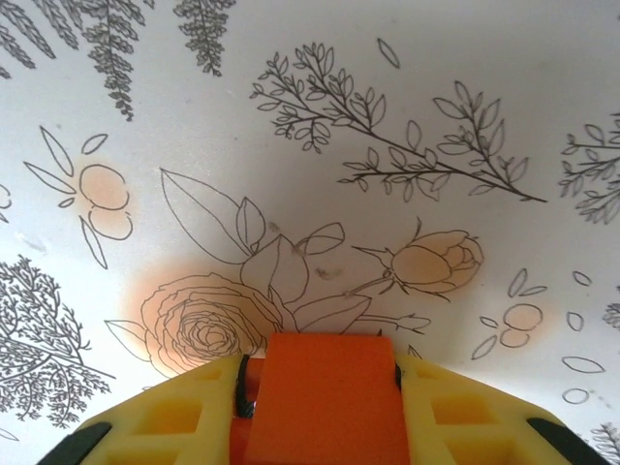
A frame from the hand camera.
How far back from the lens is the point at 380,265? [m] ~0.083 metres
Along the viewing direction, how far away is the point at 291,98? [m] ~0.068 metres
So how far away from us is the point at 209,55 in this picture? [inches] ~2.6 inches
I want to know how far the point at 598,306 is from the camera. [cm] ~8.5 centimetres
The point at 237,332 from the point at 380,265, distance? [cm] ~4.0 centimetres
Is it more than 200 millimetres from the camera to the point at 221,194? no
